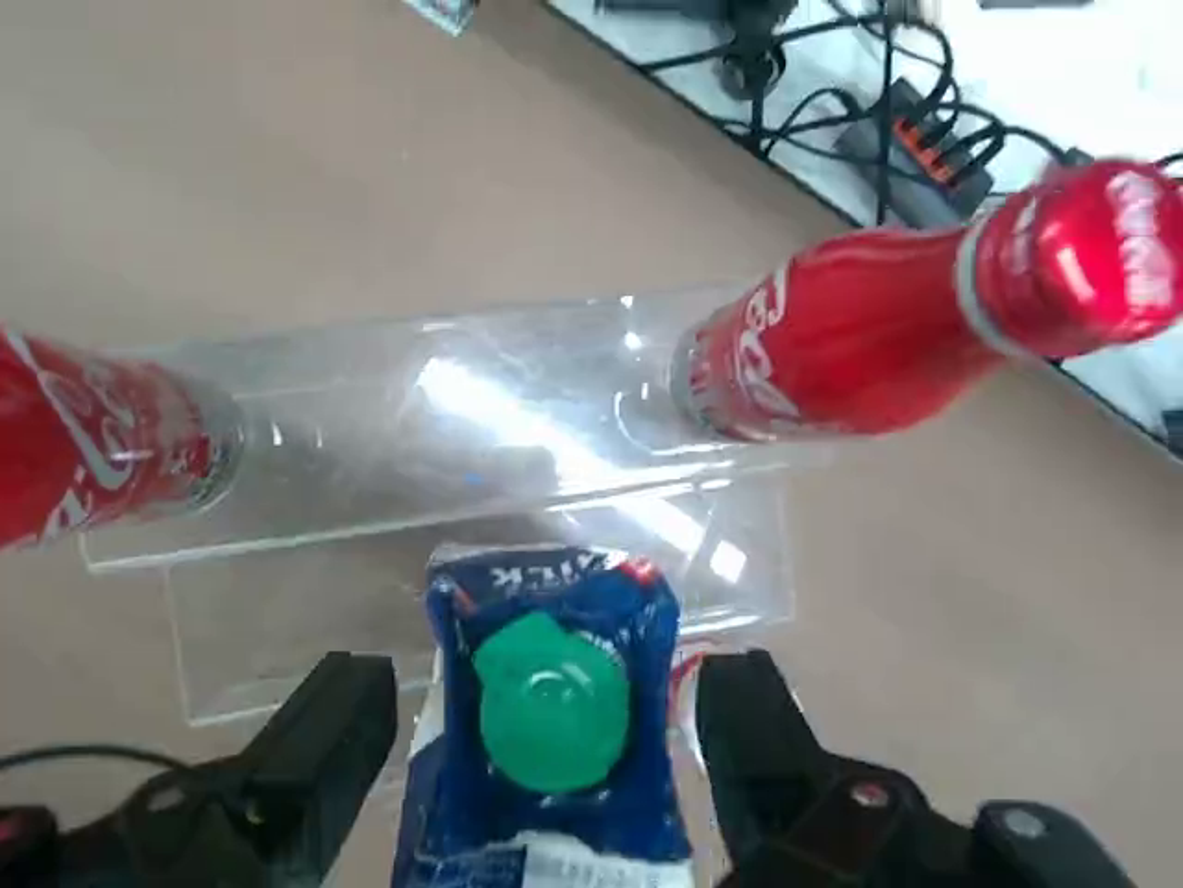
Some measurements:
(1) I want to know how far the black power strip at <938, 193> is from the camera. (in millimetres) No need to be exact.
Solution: 440
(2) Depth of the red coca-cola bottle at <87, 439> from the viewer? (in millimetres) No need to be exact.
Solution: 155
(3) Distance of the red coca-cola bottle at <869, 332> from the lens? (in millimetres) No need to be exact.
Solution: 149
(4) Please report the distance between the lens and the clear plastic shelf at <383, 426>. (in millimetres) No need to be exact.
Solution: 267
